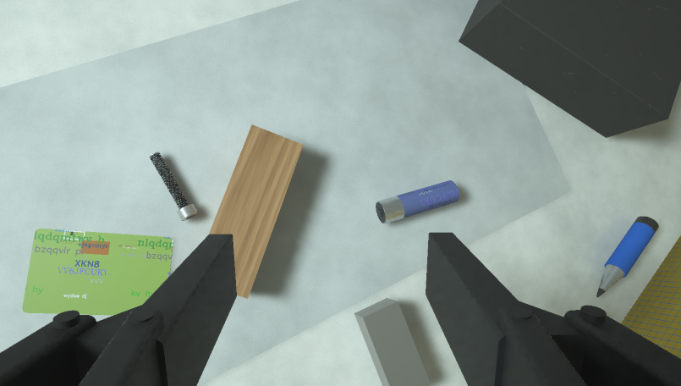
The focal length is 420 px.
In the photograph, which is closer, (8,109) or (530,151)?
(8,109)

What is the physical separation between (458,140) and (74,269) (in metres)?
0.304

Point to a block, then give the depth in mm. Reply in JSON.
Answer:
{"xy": [255, 200], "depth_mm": 285}

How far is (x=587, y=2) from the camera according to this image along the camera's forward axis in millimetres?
337

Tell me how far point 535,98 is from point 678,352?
432mm

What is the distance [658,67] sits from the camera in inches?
13.63

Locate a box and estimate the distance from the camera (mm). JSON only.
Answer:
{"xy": [590, 50], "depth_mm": 331}

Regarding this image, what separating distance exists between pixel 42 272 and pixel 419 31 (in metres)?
0.337

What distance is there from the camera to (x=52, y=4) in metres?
0.297

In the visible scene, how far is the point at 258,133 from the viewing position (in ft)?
0.957

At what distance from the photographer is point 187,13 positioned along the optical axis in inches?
12.60

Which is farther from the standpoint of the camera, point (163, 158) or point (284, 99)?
point (284, 99)

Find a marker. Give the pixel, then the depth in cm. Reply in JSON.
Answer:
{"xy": [628, 252], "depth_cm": 37.1}

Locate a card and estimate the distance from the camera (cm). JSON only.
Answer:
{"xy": [94, 271], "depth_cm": 27.9}

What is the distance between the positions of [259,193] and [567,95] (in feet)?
0.919

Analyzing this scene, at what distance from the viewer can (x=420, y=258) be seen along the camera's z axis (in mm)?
338

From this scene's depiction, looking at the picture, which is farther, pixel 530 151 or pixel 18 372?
pixel 530 151

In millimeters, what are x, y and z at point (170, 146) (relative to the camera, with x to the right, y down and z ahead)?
(-122, -33, 303)

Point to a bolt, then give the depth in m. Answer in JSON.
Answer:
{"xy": [173, 188], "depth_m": 0.291}

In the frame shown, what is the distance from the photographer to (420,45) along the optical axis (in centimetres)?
36.4

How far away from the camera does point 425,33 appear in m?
0.367

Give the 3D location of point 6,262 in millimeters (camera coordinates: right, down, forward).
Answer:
(-215, 45, 268)

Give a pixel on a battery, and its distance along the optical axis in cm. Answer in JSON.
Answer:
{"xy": [417, 201], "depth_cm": 32.4}
